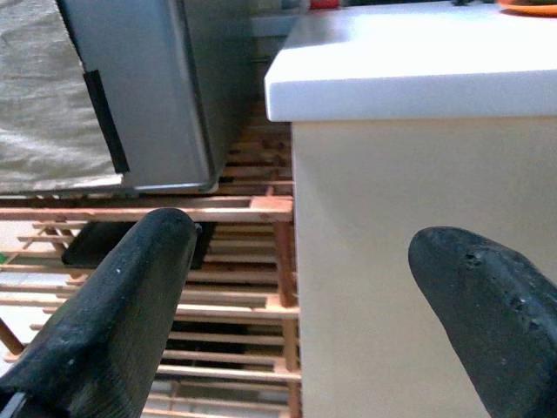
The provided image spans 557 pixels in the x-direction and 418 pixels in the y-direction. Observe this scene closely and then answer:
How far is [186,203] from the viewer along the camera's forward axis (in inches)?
18.80

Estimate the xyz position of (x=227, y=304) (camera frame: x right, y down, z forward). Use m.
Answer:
(-0.084, 0.171, 0.607)

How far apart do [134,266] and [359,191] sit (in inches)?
13.11

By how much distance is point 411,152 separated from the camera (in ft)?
1.112

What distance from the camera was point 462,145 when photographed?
0.329 meters

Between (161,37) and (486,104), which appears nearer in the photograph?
(486,104)

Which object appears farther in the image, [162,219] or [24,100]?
[24,100]

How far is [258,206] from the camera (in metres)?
0.458

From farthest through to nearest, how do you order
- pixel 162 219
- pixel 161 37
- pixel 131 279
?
1. pixel 161 37
2. pixel 162 219
3. pixel 131 279

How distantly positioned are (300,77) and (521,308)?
0.275 m

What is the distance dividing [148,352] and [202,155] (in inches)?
15.53

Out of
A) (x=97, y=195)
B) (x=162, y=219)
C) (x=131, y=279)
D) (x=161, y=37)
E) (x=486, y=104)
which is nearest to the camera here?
(x=131, y=279)

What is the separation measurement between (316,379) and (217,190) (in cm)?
38.1

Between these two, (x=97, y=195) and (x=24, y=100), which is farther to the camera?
(x=97, y=195)

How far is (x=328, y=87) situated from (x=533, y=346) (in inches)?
10.74

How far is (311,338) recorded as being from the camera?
0.548 m

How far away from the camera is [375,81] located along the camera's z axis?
0.296 metres

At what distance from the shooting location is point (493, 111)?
0.300m

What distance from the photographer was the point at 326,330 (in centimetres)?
53.1

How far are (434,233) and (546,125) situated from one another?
0.988ft

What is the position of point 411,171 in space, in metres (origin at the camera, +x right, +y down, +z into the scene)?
(0.135, -0.033, 0.356)

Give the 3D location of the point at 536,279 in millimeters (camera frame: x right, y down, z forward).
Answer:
(49, 14, 67)

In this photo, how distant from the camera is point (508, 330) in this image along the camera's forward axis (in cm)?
6.7
